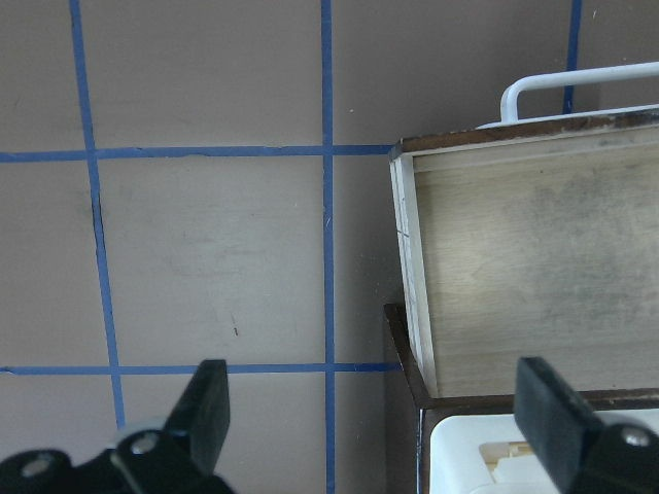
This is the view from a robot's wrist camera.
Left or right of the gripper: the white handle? right
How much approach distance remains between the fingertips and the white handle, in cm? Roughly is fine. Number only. 21
